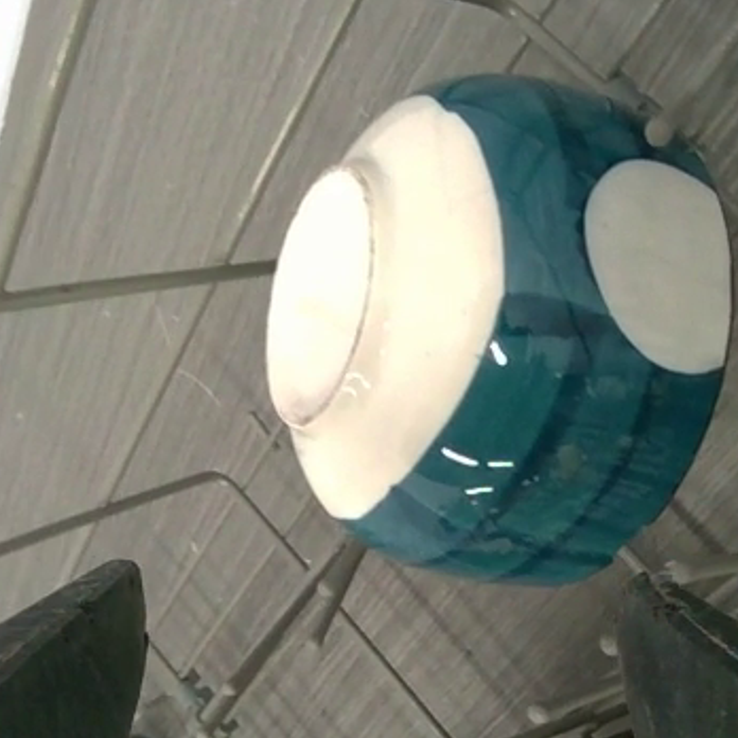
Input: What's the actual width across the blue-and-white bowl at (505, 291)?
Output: 9.8 centimeters.
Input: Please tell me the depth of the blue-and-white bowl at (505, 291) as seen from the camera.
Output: 16.1 centimeters.
